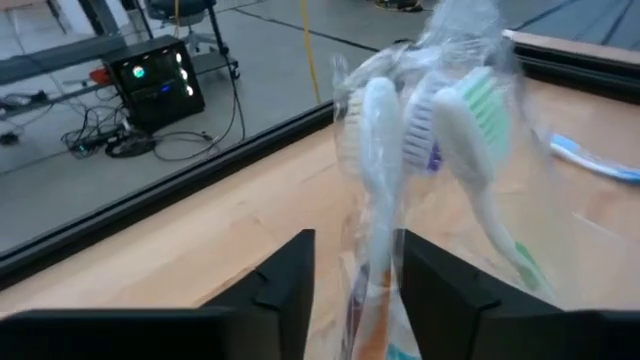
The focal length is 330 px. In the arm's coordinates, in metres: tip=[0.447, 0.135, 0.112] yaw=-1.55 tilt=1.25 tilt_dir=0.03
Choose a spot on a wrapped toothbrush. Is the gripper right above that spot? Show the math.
Wrapped toothbrush: at (375, 201)
Going straight down, the gripper lands: below the picture
Error right in the picture: about 0.007 m
Error up in the picture: about 0.004 m
Picture right, in the arm's axes = (cos(yaw), sin(yaw)) = (cos(-1.55), sin(-1.55)) = (0.021, -1.000)
Picture up, in the arm's axes = (-sin(yaw), cos(yaw)) = (1.000, 0.021)
Move = error right * picture right + error up * picture up = 0.007 * (0.021, -1.000) + 0.004 * (1.000, 0.021) = (0.004, -0.007) m
Goal = tip + move = (0.447, 0.135) + (0.004, -0.007) = (0.451, 0.128) m
Length of the move = sqrt(0.004^2 + (-0.007)^2) = 0.008 m
Lined up (within 0.02 m)? 0.008 < 0.02, so yes
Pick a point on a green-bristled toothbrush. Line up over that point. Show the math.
Green-bristled toothbrush: at (470, 131)
Going straight down, the gripper lands: below the picture
Error right in the picture: about 0.037 m
Error up in the picture: about 0.016 m
Picture right, in the arm's axes = (cos(yaw), sin(yaw)) = (cos(-1.55), sin(-1.55)) = (0.021, -1.000)
Picture up, in the arm's axes = (-sin(yaw), cos(yaw)) = (1.000, 0.021)
Move = error right * picture right + error up * picture up = 0.037 * (0.021, -1.000) + 0.016 * (1.000, 0.021) = (0.017, -0.037) m
Goal = tip + move = (0.447, 0.135) + (0.017, -0.037) = (0.464, 0.098) m
Length of the move = sqrt(0.017^2 + (-0.037)^2) = 0.041 m
Lined up to begin with (within 0.02 m)? 0.041 >= 0.02, so no
